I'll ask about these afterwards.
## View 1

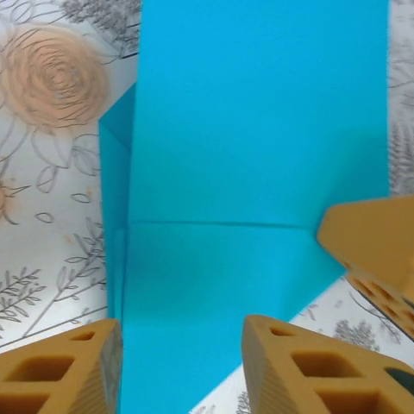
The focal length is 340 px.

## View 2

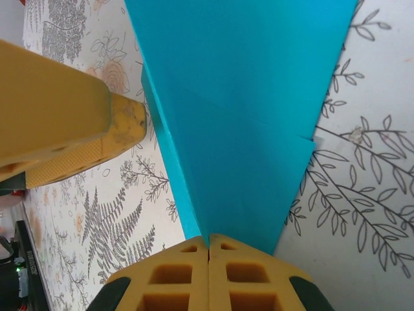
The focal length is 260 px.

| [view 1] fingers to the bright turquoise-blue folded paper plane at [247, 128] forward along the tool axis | 6 cm. |
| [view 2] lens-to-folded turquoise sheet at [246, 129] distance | 8 cm. |
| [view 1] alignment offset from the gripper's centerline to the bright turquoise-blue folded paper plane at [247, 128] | Right: 2 cm / up: 4 cm. |
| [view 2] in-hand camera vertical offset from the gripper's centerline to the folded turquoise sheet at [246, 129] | Up: 4 cm. |
